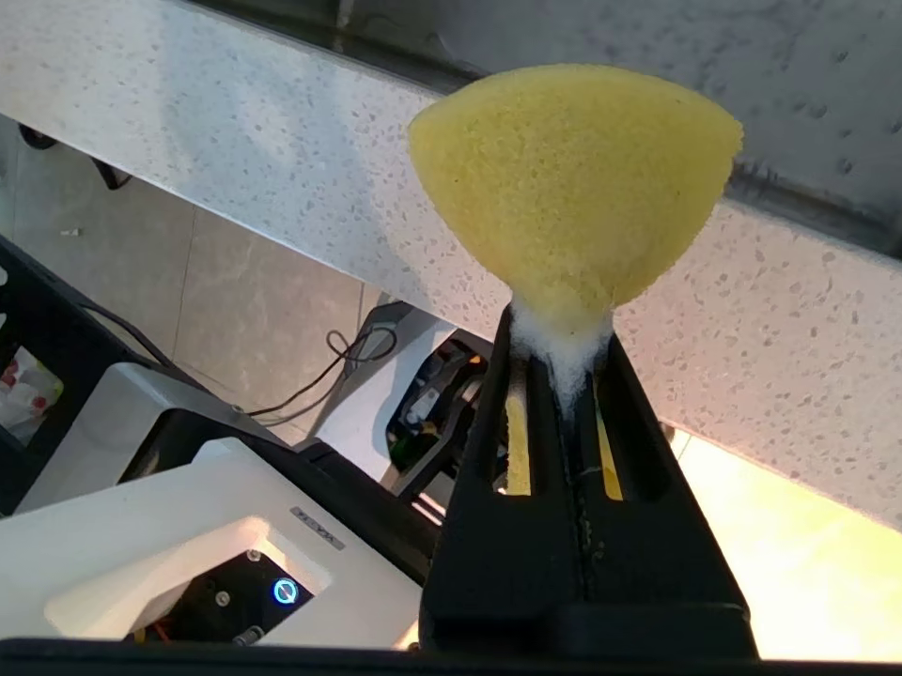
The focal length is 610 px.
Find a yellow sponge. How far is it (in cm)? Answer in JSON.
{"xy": [570, 156], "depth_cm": 9.5}
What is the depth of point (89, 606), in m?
0.24
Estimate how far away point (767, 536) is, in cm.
114.8
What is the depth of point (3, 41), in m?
0.37
